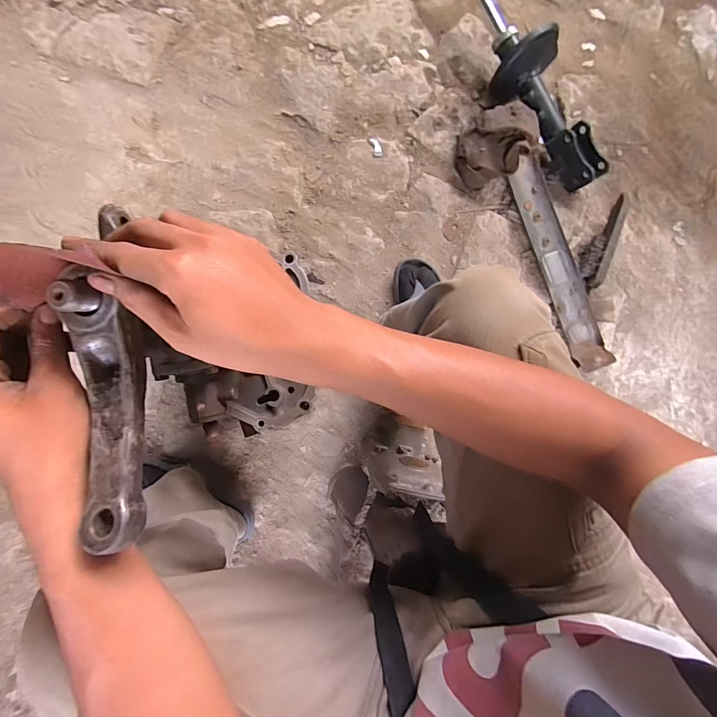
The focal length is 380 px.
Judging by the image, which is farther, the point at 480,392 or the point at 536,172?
the point at 536,172

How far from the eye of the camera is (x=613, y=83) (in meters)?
0.876

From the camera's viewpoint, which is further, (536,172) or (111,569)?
(536,172)

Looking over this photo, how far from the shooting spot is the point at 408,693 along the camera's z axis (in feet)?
1.148

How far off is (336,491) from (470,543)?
38.8 cm

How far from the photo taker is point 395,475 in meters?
0.593

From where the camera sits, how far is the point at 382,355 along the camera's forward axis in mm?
234

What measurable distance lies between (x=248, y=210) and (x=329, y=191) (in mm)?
178

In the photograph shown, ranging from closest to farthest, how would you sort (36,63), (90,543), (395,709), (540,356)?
1. (90,543)
2. (540,356)
3. (395,709)
4. (36,63)

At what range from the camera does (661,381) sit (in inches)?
34.70

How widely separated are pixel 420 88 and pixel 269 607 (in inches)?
38.58

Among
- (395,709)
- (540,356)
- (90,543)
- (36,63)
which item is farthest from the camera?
(36,63)

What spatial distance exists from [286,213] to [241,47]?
15.52 inches

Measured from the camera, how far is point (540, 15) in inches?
34.68

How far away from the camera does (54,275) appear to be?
0.769 feet

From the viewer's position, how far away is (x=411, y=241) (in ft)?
2.684

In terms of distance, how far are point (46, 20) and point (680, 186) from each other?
1.460 meters

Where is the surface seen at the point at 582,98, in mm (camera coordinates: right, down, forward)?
(525, -613, 853)

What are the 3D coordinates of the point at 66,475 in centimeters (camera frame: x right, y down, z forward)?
(-17.7, 6.9, 23.6)

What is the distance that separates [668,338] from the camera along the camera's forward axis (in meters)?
0.886

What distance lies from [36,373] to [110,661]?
17.6cm

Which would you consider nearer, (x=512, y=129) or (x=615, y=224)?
(x=512, y=129)

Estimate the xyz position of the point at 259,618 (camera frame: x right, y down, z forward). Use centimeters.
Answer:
(-8.6, 22.4, 34.7)
